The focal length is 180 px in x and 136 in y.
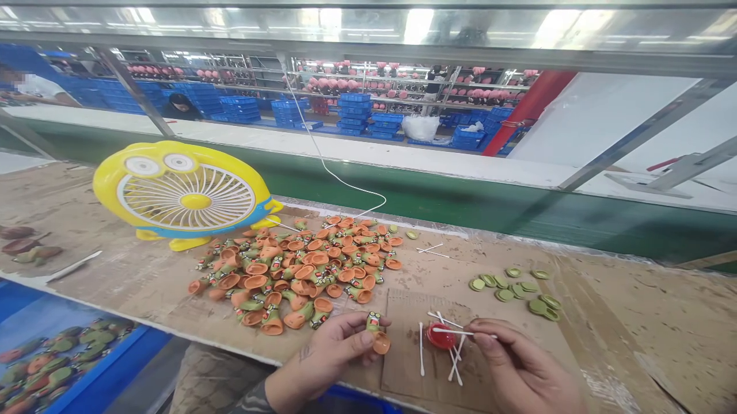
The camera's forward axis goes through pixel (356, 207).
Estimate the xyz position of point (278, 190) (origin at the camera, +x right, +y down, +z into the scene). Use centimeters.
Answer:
(-27.3, -8.1, 62.8)

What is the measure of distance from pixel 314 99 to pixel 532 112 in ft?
16.793

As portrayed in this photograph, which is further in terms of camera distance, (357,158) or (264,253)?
(357,158)

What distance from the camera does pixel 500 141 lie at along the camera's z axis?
63.24 inches

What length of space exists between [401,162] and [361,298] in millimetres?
770

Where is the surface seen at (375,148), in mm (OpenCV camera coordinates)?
(111, -467, 1054)

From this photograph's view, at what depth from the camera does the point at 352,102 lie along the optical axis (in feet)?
9.500

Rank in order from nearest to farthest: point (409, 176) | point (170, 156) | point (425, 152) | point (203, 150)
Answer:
point (170, 156) < point (203, 150) < point (409, 176) < point (425, 152)

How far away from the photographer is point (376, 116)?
313.6cm

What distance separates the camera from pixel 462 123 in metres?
4.719

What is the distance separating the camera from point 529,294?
35.7 cm

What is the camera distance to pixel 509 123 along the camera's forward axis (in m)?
1.406

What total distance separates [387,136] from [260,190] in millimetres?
3456

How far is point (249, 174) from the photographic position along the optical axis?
37.1cm

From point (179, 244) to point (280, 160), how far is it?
1.973 feet

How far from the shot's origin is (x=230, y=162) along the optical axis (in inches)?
13.36

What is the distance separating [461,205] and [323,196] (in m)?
0.490

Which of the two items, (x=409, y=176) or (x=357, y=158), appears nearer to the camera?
(x=409, y=176)

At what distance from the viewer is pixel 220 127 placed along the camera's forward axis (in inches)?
47.70

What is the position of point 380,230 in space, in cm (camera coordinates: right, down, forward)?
(6.1, 7.5, 46.6)

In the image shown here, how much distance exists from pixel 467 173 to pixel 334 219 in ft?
2.344

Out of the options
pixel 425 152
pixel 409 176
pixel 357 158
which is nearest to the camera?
pixel 409 176

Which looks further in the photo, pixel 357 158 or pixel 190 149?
pixel 357 158
